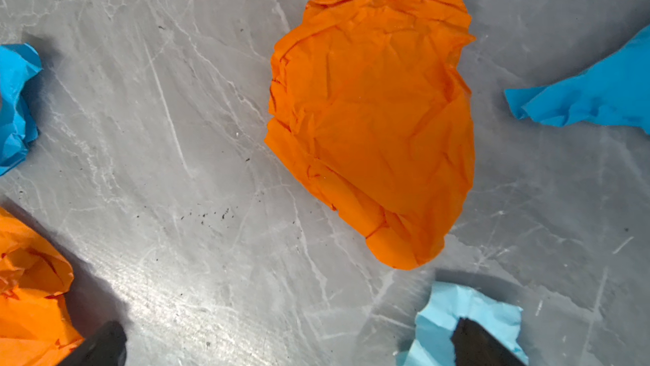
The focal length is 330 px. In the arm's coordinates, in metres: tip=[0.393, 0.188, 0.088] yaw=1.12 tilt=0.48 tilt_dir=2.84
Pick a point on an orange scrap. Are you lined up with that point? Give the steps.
Orange scrap: pixel (371, 124)
Where the gripper would land: (296, 255)
Error right in the image: about 0.033 m
Error up in the image: about 0.059 m
Image right, in the arm's axes = (cos(yaw), sin(yaw)) = (cos(1.12), sin(1.12)) = (0.436, 0.900)
Image up, in the arm's axes = (-sin(yaw), cos(yaw)) = (-0.900, 0.436)
Move = error right * image right + error up * image up = 0.033 * (0.436, 0.900) + 0.059 * (-0.900, 0.436) = (-0.039, 0.055) m
Target = tip + move = (0.393, 0.188) + (-0.039, 0.055) = (0.354, 0.243) m
Distance to move = sqrt((-0.039)^2 + 0.055^2) = 0.067 m
Lined up (within 0.02 m)? 0.067 >= 0.02, so no
